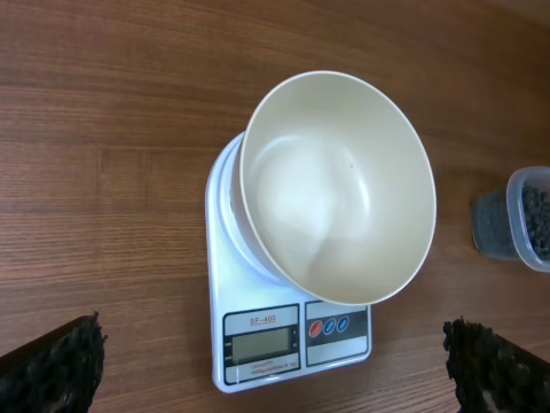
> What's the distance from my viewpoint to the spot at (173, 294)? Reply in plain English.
The range from the camera to the spot at (173, 294) is 0.294 m.
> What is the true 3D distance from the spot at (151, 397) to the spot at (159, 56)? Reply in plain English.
The 3D distance between the spot at (151, 397) and the spot at (159, 56) comes to 0.275 m.
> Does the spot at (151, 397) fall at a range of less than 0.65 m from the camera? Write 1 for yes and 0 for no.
1
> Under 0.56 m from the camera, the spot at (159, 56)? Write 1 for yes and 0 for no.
1
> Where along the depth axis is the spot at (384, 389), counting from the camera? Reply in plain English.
The depth at the spot at (384, 389) is 0.364 m.
